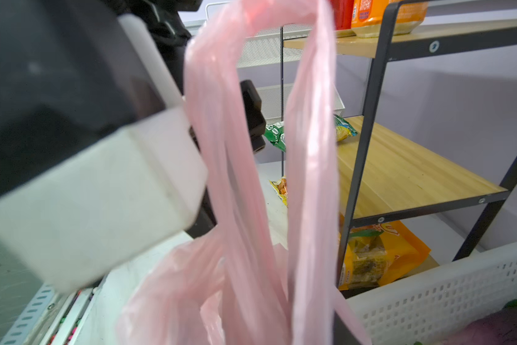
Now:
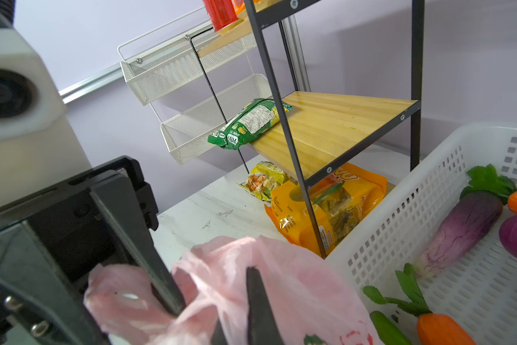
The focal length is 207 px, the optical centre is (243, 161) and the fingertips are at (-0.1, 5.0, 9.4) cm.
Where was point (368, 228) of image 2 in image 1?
[397, 293]
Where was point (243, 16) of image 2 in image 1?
[360, 33]
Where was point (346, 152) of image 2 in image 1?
[405, 210]
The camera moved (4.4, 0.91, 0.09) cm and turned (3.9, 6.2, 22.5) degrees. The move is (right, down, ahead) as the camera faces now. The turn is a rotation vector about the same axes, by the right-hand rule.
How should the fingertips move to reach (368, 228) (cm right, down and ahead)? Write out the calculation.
Same point in image 1: (397, 293)
Lens distortion: small, but non-square pixels can throw off triangulation
Estimated depth ≈ 25.0 cm
Right of the camera ≈ 15.2 cm
Down from the camera ≈ 7.5 cm
From the fingertips = (right, down, depth) - fingertips = (15.2, 7.5, 25.0) - (-0.1, 5.0, 9.4) = (15.3, 2.5, 15.6) cm
Is that point where the fingertips would close? no
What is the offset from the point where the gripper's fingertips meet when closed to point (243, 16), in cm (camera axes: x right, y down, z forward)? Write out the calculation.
Same point in image 1: (360, 33)
Lens distortion: small, but non-square pixels can throw off triangulation
Estimated depth ≈ 24.1 cm
Right of the camera ≈ 0.1 cm
Down from the camera ≈ -15.8 cm
From the fingertips = (right, down, depth) - fingertips = (0.1, -15.8, 24.1) - (-0.1, 5.0, 9.4) = (0.2, -20.8, 14.7) cm
Is that point where the fingertips would close? no
